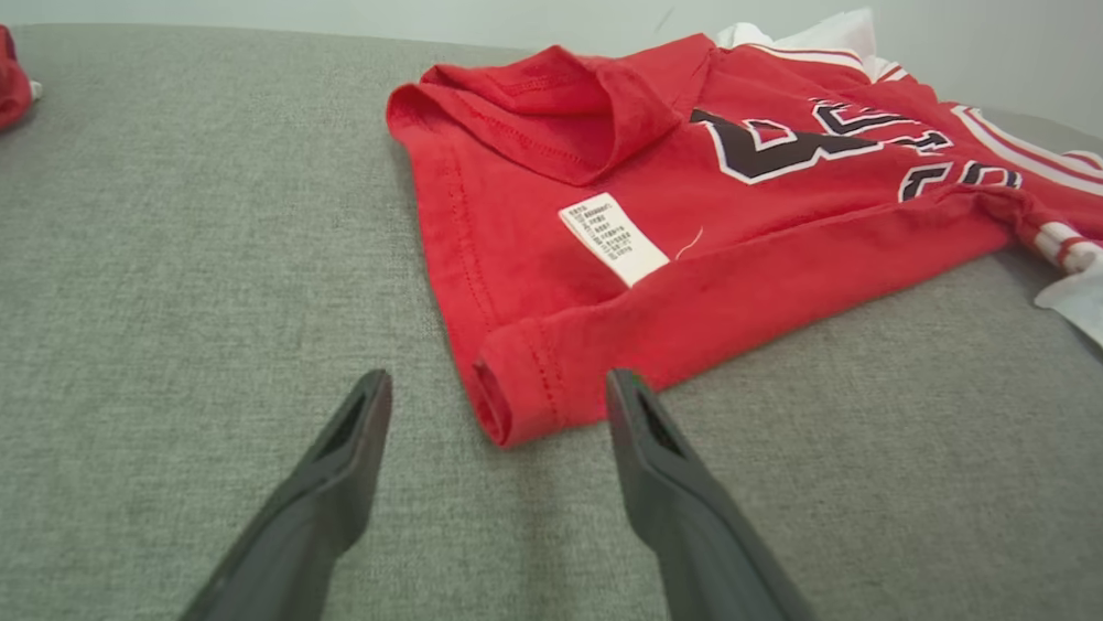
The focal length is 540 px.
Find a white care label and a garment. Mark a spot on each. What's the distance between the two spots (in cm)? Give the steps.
White care label: at (596, 220), depth ≈ 16.9 cm
Garment: at (812, 184), depth ≈ 23.2 cm
Gap across the image ≈ 11.4 cm
Depth gap = 23.2 − 16.9 = 6.3 cm
Distance = √(gap across the image² + depth gap²) = √(11.4² + 6.3²) = 13.0 cm
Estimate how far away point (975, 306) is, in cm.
20.4
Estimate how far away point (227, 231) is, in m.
0.18
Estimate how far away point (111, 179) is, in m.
0.19
